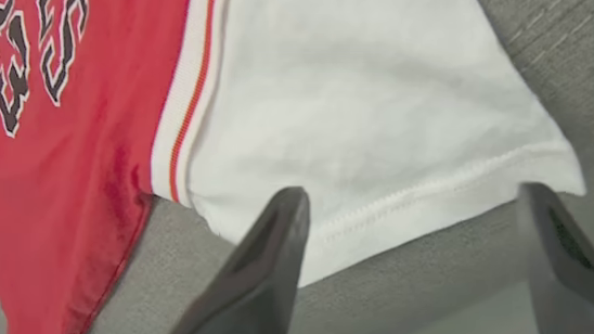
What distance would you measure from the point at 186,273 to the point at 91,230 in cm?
5.5

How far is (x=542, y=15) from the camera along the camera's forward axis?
0.113 meters

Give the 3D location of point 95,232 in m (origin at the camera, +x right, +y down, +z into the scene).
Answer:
(-0.091, 0.030, 0.268)

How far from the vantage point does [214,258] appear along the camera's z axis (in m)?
0.225

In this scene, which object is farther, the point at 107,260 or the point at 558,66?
the point at 107,260

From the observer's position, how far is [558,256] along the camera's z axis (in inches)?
3.05

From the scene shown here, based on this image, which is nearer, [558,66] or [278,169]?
[558,66]

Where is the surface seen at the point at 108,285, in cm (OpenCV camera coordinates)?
(-9.5, 6.1, 29.8)

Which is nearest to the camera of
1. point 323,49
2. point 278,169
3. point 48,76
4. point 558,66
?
point 558,66

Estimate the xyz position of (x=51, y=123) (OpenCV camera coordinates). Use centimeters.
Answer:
(-11.7, -2.2, 28.3)

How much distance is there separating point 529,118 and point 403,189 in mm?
46

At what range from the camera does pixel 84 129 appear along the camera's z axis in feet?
0.841

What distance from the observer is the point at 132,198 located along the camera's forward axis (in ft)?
0.804

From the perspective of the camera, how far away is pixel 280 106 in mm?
170

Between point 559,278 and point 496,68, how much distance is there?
67 mm

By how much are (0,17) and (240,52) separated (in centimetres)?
20.7

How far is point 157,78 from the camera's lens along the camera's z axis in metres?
0.200

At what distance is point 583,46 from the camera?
0.114 m

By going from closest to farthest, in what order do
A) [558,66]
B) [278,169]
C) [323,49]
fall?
[558,66], [323,49], [278,169]

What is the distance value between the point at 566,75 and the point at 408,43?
40 millimetres

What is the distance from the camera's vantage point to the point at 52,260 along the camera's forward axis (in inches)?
12.77

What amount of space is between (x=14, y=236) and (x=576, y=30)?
0.350m

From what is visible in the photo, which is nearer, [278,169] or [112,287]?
[278,169]
